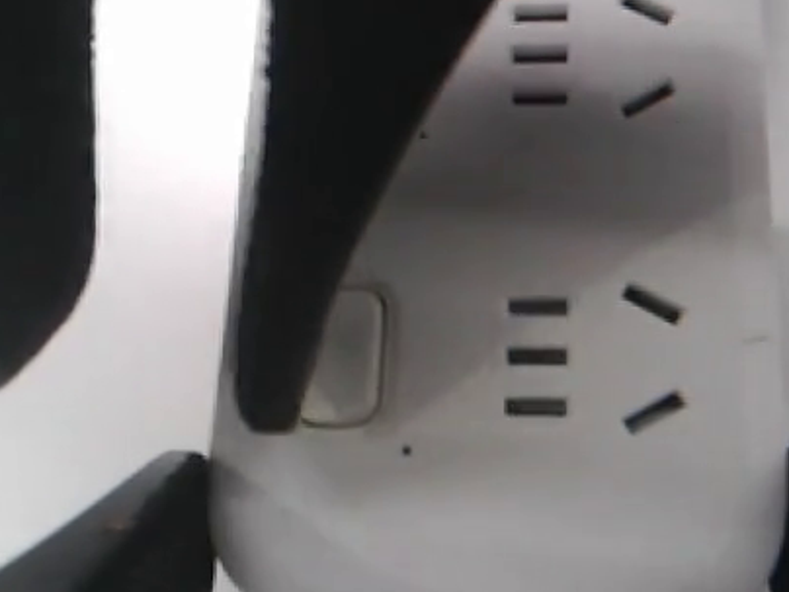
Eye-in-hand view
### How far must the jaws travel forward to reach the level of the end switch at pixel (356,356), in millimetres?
6 mm

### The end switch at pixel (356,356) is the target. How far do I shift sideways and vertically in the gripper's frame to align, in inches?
Left by 0.7 in / up by 1.0 in

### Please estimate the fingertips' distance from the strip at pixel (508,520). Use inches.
0.5 in

